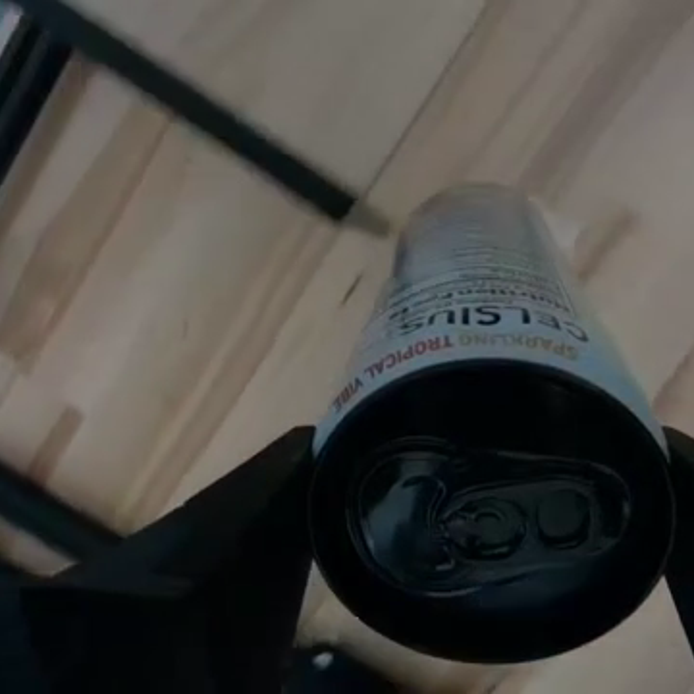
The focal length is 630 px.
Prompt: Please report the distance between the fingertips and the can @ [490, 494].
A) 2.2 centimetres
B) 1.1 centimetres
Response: A)

